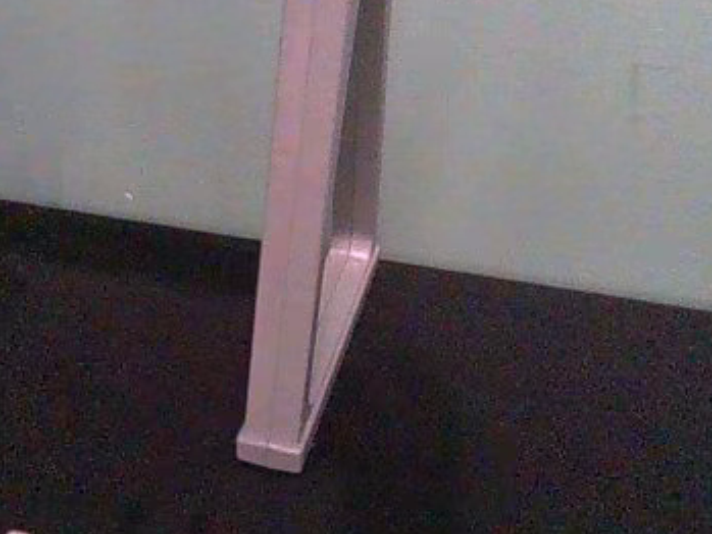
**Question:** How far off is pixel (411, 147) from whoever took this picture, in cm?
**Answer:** 42 cm

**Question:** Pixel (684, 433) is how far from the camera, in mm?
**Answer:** 342 mm

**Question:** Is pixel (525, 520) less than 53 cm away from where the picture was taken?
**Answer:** Yes

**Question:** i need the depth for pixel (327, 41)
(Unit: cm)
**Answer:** 25 cm

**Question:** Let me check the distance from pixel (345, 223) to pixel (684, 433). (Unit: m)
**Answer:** 0.18 m

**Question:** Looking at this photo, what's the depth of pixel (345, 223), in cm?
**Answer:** 41 cm

